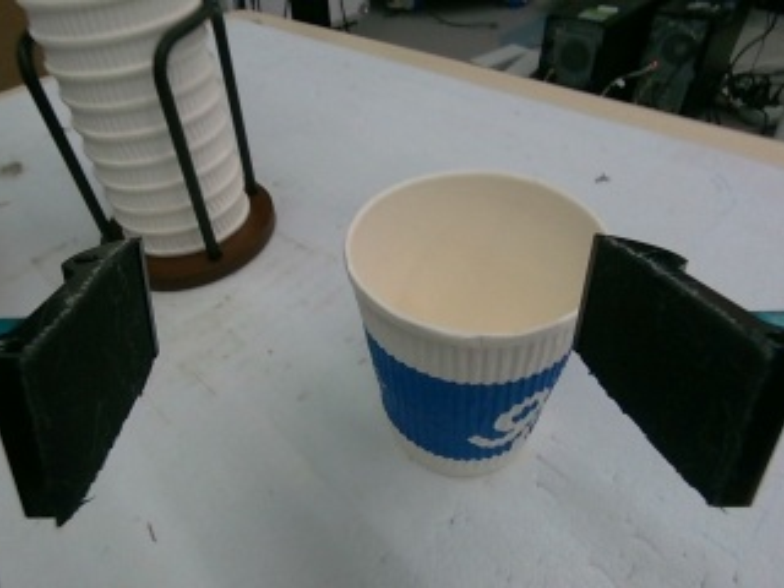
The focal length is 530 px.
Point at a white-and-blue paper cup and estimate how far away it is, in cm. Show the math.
Location: (469, 241)
Opposite edges: (414, 460), (490, 173)
Apparent size = sqrt((490 - 414)**2 + (460 - 173)**2) = 297 px
Real size ~ 10.6 cm
Distance from the camera = focal length * real size / apparent size = 530 * 10.6 / 297 = 18.9 cm
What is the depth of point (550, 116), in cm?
39.2
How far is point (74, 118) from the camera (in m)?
0.25
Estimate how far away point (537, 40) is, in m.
2.26
